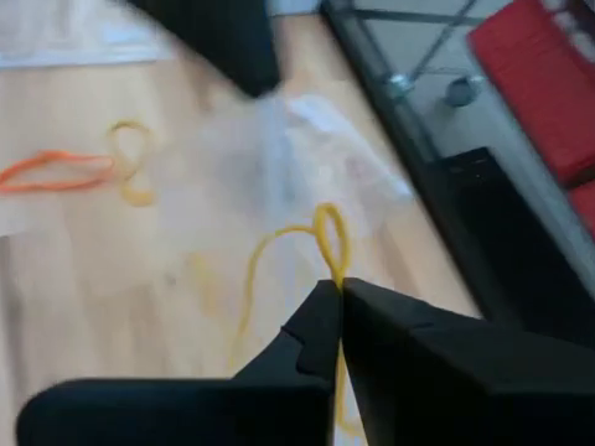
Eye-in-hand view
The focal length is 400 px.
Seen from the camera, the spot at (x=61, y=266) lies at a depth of 269 mm.
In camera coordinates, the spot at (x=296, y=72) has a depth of 439 mm.
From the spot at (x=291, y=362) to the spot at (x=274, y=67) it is 77 mm.
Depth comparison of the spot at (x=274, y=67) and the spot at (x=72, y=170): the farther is the spot at (x=72, y=170).
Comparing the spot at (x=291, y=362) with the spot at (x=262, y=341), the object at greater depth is the spot at (x=262, y=341).
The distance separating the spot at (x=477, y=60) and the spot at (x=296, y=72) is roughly 1055 mm.
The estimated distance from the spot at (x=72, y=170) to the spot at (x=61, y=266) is 77 mm.
